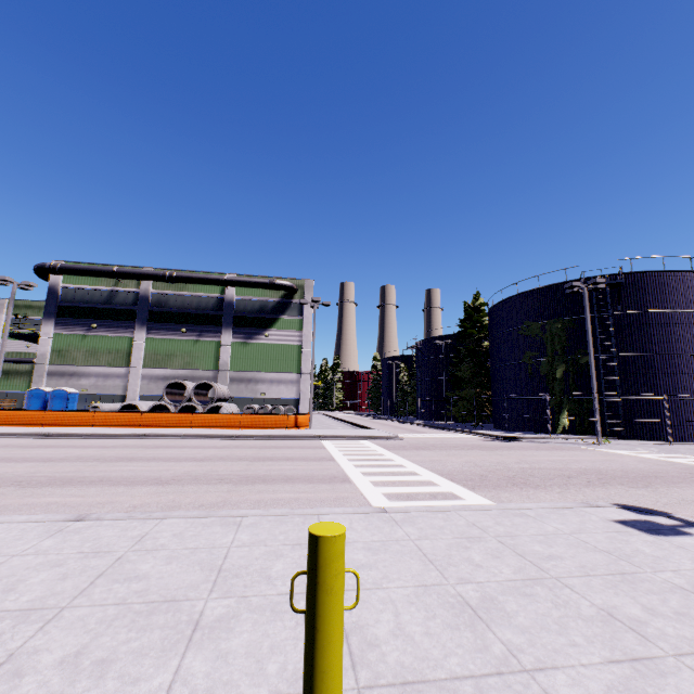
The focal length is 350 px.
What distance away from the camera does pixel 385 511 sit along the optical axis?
6211mm

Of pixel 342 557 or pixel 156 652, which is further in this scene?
pixel 156 652

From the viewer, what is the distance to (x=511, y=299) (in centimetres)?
3203

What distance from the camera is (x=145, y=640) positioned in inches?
109

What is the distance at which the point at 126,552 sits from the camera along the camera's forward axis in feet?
14.3

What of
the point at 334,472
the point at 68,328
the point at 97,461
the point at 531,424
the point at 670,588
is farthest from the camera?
the point at 68,328

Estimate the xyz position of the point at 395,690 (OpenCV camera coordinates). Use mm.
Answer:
(325, 2310, 2336)

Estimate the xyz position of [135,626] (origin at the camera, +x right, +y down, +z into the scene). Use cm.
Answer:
(-180, 237, 294)

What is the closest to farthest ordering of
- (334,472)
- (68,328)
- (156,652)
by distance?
1. (156,652)
2. (334,472)
3. (68,328)

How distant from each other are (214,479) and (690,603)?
31.4ft

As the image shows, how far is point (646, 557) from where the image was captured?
453 centimetres

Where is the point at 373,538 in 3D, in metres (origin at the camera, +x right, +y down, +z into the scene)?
(0.38, 2.76, 5.00)

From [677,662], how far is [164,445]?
18.7 metres

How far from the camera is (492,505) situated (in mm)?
6699

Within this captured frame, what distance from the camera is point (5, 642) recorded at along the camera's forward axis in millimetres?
2711

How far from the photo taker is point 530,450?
18.1m

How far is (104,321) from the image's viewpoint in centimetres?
3328

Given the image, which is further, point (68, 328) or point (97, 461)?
point (68, 328)

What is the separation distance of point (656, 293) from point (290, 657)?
3282 centimetres

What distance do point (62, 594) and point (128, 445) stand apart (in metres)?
15.7

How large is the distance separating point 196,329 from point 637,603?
36.1 meters

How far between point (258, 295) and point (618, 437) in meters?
32.8

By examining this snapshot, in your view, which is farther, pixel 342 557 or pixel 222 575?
pixel 222 575
